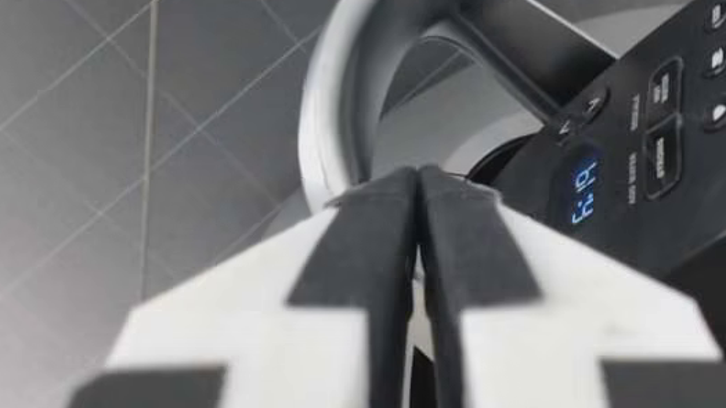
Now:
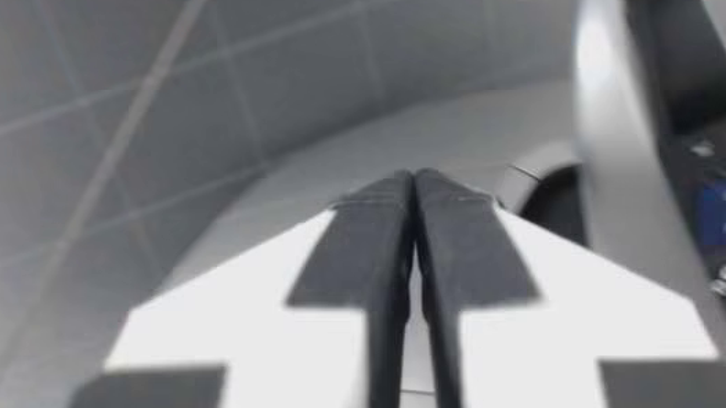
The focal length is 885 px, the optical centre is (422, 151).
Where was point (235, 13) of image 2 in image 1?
[195, 94]
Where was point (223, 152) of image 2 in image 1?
[239, 207]
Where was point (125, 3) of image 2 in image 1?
[100, 124]
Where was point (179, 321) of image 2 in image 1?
on the gripper
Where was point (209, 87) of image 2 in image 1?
[202, 160]
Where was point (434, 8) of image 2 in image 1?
hidden
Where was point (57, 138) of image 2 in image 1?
[97, 246]
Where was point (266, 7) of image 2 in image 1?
[219, 78]
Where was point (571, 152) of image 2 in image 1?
[498, 133]
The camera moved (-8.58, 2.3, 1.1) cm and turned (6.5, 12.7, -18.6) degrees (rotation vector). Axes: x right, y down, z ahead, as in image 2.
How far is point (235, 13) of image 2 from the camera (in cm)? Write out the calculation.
In image 1: (195, 94)
Lens distortion: small
With the camera's turn undone = (195, 94) rotated by (-6.5, -12.7, 18.6) degrees = (-8, 84)
Shift in x = -8 - 235 = -243 px
Pixels from centre = -8 - 422 = -430 px
Depth = (focal length · move right - pixels from centre · move ahead) / shift = (885 · (-8.58) - (-430) · 1.1) / (-243) = (-7593.3 - (-473)) / (-243) = -7120.3 / (-243) = 29.3 cm
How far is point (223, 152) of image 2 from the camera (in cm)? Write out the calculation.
In image 1: (239, 207)
Lens distortion: small
With the camera's turn undone = (239, 207) rotated by (-6.5, -12.7, 18.6) degrees = (-5, 215)
Shift in x = -5 - 223 = -228 px
Pixels from centre = -5 - 422 = -427 px
Depth = (focal length · move right - pixels from centre · move ahead) / shift = (885 · (-8.58) - (-427) · 1.1) / (-228) = (-7593.3 - (-469.7)) / (-228) = -7123.6 / (-228) = 31.2 cm
